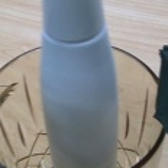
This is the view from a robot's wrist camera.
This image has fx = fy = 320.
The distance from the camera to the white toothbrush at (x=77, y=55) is 8.6 centimetres.
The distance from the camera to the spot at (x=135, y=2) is 36.6 centimetres.
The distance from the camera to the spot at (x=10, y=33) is 33.3 centimetres.
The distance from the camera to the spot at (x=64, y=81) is 9.1 centimetres.
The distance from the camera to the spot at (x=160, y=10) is 35.0 centimetres.
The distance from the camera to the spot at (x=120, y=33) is 32.4 centimetres.
